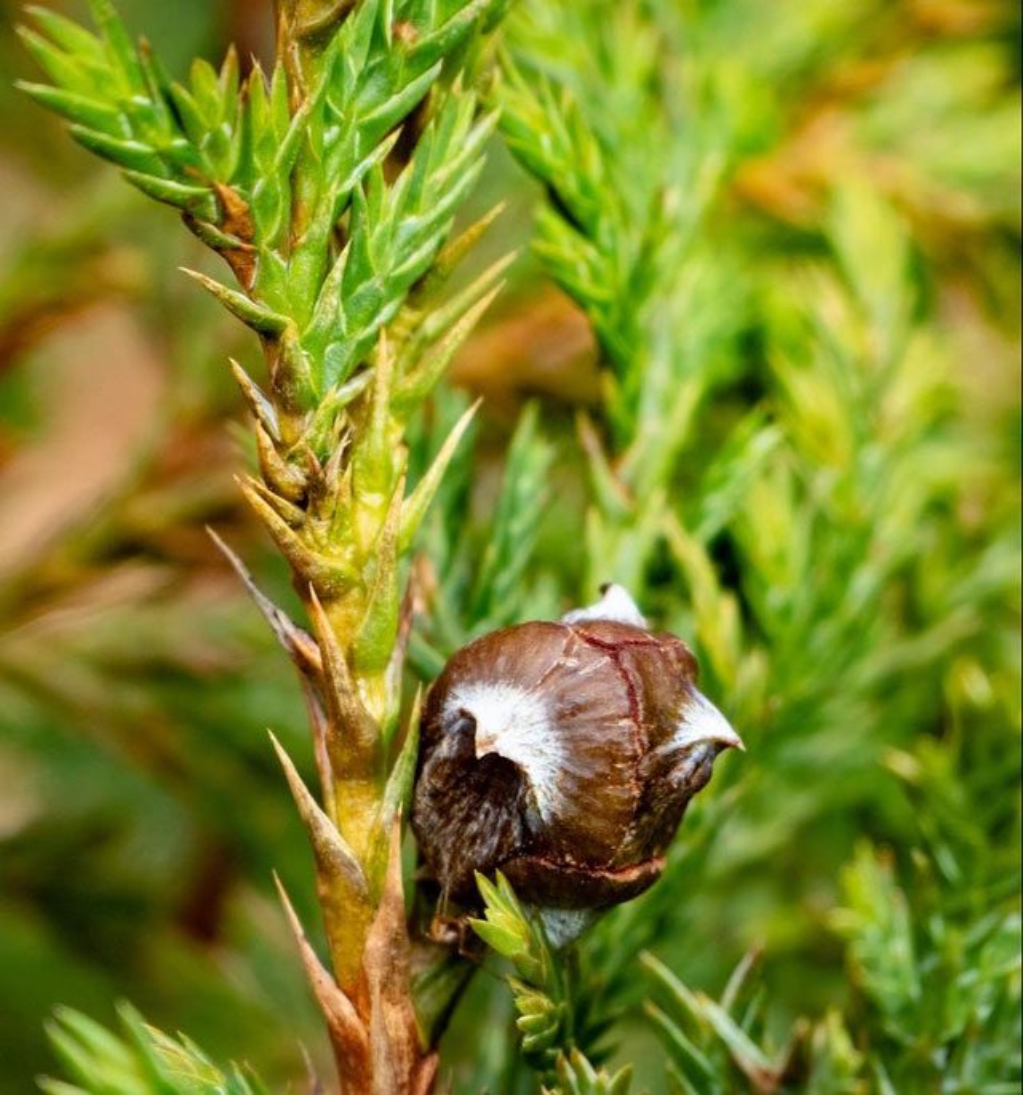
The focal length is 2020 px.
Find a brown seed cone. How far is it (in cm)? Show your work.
Location: (563, 761)
Opposite edges: (429, 860), (694, 662)
Apparent size = √((694 − 429)² + (860 − 662)²) = 331 px
True size ≈ 1.1 cm
Distance from the camera = focal length × true size ÷ apparent size = 2020 × 1.1 ÷ 331 = 6.7 cm
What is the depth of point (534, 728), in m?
0.063
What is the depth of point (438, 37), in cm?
6.8
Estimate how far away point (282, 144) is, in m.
0.064
